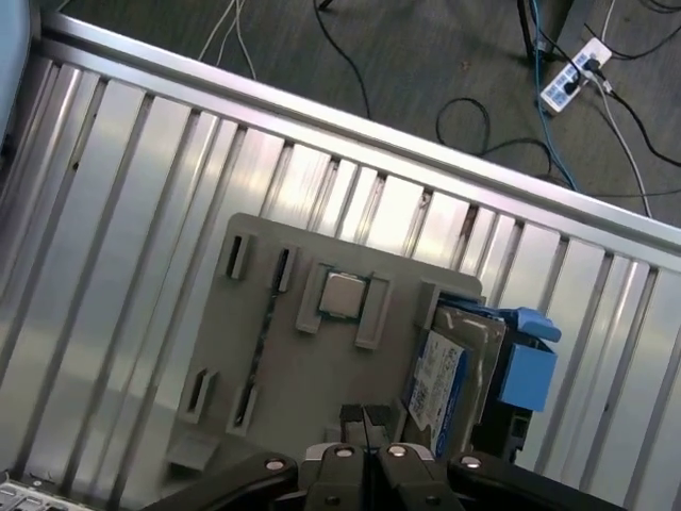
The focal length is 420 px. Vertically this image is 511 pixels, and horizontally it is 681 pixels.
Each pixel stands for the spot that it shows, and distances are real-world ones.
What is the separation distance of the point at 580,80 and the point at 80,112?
1.28m

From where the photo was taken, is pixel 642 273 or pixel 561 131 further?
pixel 561 131

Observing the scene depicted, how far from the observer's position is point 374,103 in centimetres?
119.3

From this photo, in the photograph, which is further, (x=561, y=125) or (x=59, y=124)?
(x=561, y=125)

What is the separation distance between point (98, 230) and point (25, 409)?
6.07 inches

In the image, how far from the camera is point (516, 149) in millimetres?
1200

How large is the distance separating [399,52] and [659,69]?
75.7cm

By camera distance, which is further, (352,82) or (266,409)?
(352,82)

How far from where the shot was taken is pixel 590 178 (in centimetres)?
120.6

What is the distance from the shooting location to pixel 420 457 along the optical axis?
11.0 cm

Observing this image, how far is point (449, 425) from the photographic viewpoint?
216mm

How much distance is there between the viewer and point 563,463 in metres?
0.34

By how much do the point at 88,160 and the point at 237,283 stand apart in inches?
6.25

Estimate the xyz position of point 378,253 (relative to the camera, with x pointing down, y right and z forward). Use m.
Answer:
(-0.005, 0.032, 0.336)

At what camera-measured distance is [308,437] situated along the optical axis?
33.0 cm

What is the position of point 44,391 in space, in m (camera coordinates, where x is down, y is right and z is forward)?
(0.105, -0.236, 0.335)

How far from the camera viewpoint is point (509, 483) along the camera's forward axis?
9.6cm
